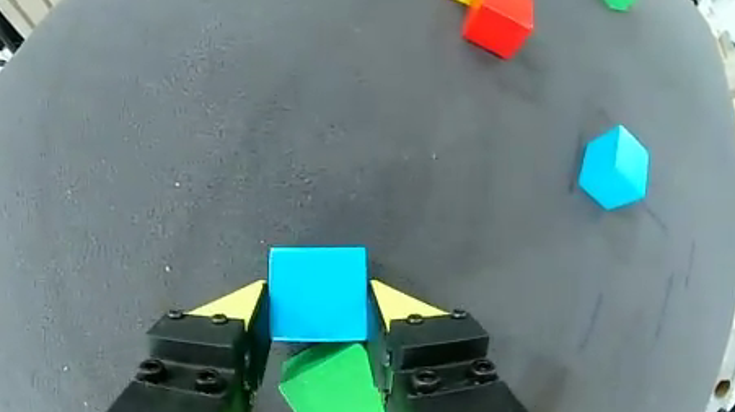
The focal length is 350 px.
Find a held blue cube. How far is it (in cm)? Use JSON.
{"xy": [316, 295], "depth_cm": 9.6}
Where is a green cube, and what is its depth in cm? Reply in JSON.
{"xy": [333, 394], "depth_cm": 8.6}
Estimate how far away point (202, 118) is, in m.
0.14
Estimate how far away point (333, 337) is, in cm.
9.1
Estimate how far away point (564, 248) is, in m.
0.14
